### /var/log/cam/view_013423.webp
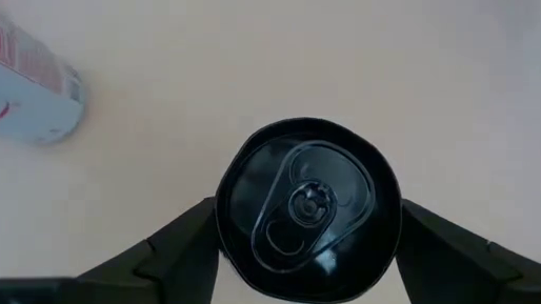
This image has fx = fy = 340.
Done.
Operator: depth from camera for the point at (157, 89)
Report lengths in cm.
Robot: 25.3 cm
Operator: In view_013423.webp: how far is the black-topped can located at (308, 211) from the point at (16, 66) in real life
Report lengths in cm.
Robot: 16.3 cm
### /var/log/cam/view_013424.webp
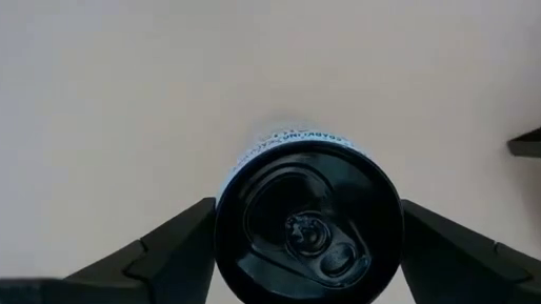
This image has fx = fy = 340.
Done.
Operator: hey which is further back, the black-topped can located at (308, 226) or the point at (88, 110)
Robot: The point at (88, 110)
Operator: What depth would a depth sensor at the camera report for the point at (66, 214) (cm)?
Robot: 27.0 cm
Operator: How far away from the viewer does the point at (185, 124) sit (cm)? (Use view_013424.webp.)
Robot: 26.0 cm
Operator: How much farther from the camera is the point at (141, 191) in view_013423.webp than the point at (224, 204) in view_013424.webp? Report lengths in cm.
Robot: 14.2 cm
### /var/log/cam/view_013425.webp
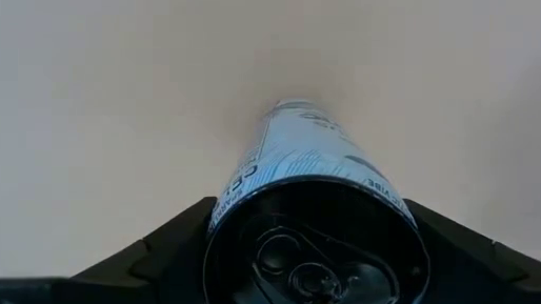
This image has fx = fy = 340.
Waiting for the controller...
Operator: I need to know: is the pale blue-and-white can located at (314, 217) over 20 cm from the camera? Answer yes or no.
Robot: No
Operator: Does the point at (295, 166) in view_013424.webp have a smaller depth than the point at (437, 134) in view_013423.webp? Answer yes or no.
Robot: Yes
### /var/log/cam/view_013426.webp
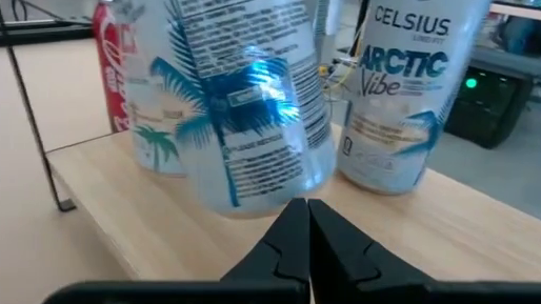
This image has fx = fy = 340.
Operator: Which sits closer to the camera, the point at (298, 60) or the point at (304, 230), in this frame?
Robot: The point at (304, 230)
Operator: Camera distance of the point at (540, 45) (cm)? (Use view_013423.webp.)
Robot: 28.2 cm
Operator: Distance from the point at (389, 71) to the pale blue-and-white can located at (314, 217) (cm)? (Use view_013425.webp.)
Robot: 16.8 cm
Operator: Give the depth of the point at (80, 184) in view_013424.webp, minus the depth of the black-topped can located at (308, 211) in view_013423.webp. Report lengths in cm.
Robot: 17.8 cm
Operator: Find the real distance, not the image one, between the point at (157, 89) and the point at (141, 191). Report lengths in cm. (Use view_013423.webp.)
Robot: 7.5 cm
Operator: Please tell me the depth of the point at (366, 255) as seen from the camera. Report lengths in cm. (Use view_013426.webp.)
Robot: 6.8 cm
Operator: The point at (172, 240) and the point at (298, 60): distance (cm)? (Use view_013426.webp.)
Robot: 10.5 cm
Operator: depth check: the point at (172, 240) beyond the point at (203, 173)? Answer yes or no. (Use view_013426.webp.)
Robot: Yes
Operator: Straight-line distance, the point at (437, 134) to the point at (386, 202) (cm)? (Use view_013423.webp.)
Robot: 19.9 cm
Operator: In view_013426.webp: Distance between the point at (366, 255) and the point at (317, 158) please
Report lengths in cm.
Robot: 5.7 cm
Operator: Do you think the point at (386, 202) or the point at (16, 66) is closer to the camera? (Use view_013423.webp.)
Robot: The point at (386, 202)
